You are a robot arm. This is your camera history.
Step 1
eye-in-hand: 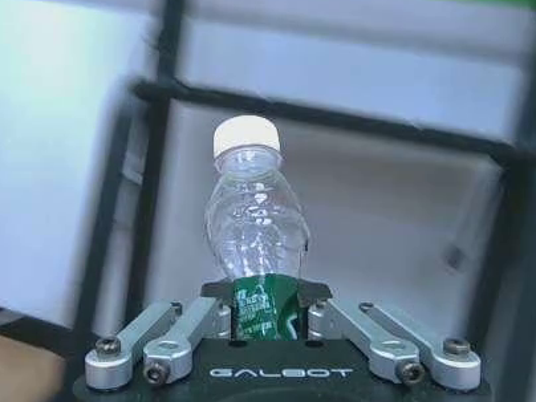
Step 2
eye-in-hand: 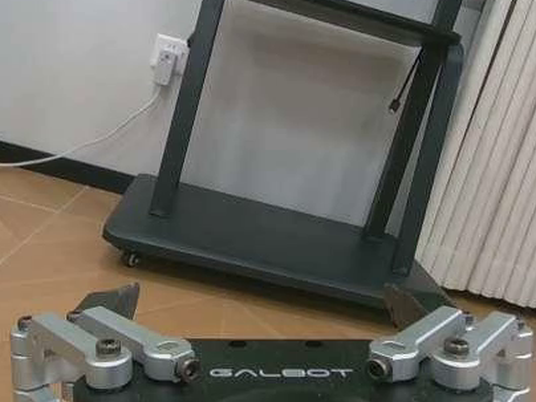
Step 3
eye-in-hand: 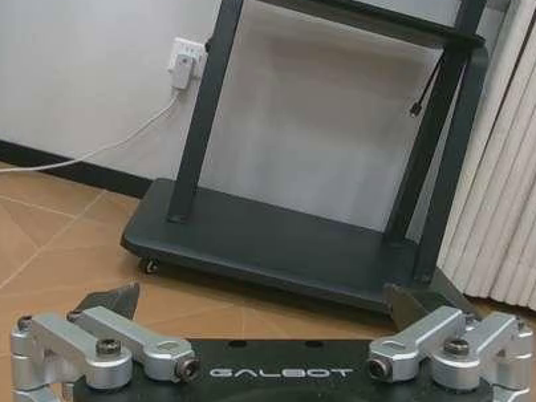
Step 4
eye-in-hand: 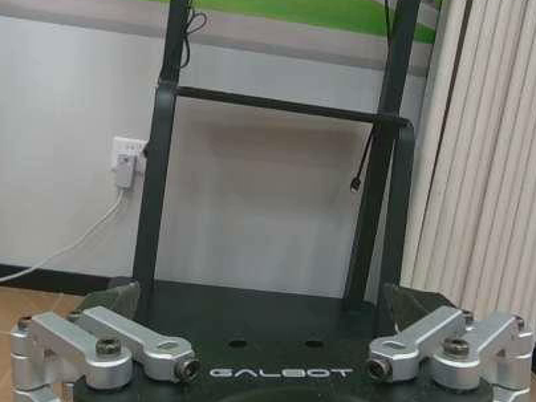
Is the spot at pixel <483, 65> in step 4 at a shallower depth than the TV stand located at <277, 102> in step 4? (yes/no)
No.

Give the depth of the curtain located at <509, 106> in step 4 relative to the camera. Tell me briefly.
About 1.219m.

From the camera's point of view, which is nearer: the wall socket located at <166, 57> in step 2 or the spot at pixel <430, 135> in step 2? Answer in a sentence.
The spot at pixel <430, 135> in step 2 is in front.

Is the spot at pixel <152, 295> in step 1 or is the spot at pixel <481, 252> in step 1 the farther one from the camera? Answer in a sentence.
It's the spot at pixel <152, 295> in step 1.

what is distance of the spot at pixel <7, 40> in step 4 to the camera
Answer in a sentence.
The spot at pixel <7, 40> in step 4 sits about 1.206m away.

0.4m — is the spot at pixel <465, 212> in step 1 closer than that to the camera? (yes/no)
No.

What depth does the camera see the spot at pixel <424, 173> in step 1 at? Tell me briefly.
Looks like 0.846m.

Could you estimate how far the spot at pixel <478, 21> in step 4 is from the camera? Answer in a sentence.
The spot at pixel <478, 21> in step 4 sits about 1.170m away.

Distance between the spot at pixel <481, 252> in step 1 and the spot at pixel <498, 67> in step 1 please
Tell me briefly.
0.285m or so.

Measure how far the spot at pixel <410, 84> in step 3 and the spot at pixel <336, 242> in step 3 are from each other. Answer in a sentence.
My estimate is 0.448m.

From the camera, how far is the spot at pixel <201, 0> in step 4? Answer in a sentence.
I'd estimate 1.233m.

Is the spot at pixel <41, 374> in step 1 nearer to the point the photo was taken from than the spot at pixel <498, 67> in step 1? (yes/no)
No.

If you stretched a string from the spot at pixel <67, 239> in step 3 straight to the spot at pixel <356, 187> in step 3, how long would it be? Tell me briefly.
Best guess: 0.734m.

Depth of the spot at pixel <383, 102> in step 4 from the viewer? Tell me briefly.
Somewhere near 1.229m.

